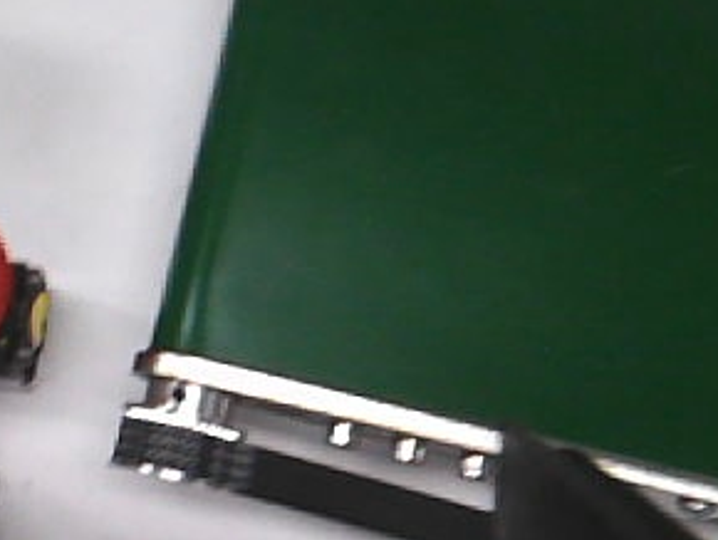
**Estimate how far from the lens the point at x=528, y=26 is.**
27.7 cm

**how far is the point at x=152, y=248 from the point at x=516, y=395 in real life**
11.5 cm

**Tell me the distance from the viewpoint to the point at x=243, y=506.**
31.5 cm

**In this image, is the point at x=387, y=122 over 40 cm away from the camera? Return a boolean.**
false

